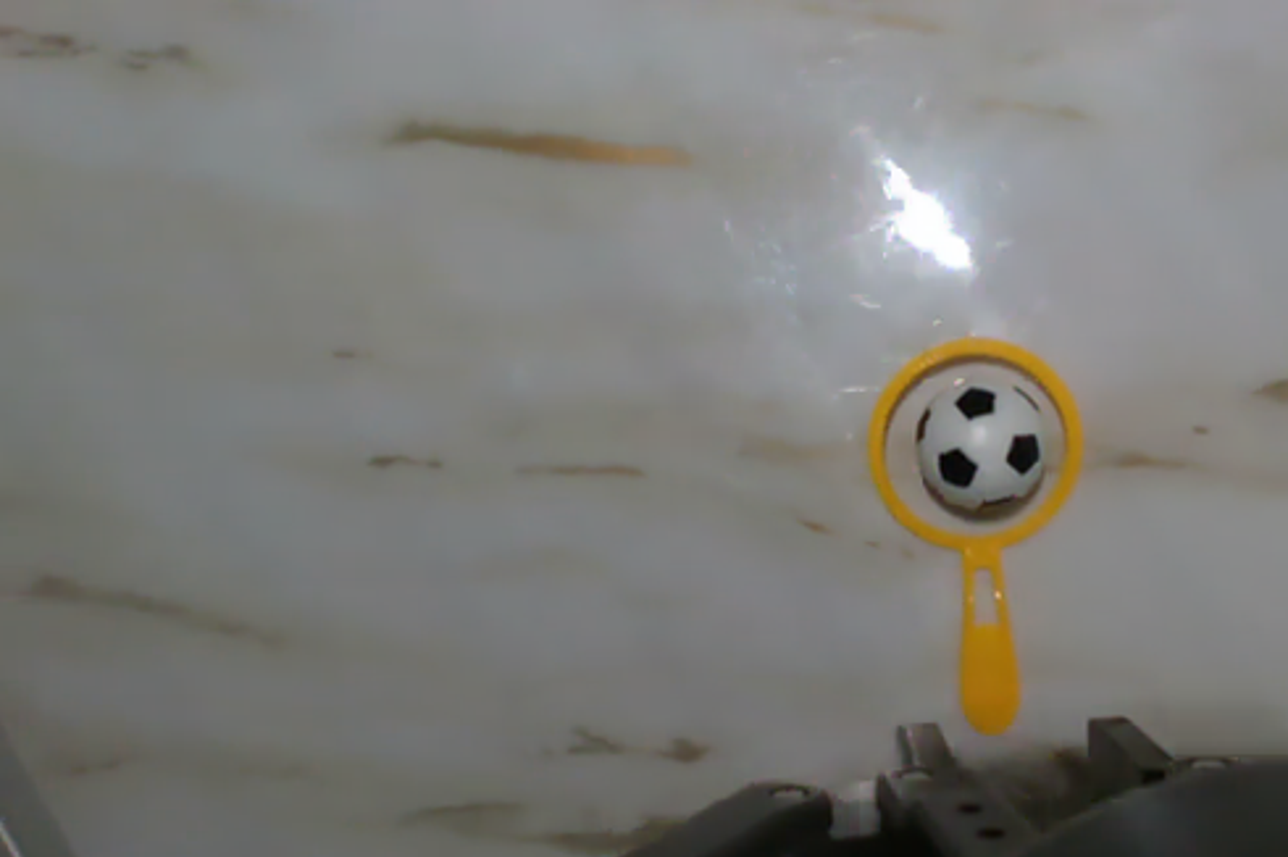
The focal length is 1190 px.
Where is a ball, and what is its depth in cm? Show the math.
Position in the image: (981, 432)
Opposite edges: (980, 385), (980, 511)
Size in pixels = 511 − 385 = 126 px
Real size ≈ 3.2 cm
Distance from the camera = focal length × real size / size in pixels = 1190 × 3.2 / 126 = 30.2 cm
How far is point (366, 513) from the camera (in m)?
0.34
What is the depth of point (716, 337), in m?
0.34
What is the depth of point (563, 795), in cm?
33.8
